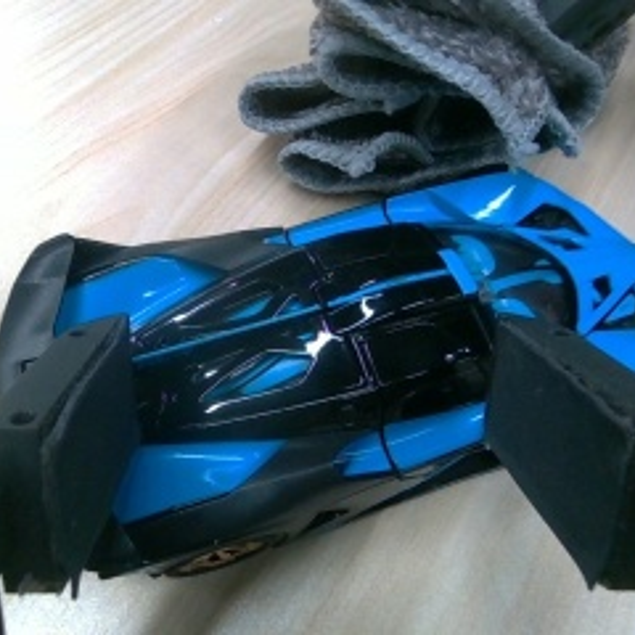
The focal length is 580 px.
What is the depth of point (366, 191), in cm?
17.4
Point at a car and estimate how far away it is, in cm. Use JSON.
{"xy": [313, 326], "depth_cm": 9.8}
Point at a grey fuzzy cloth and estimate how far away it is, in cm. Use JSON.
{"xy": [437, 62], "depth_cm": 11.9}
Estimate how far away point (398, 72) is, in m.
0.137
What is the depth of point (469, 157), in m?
0.155
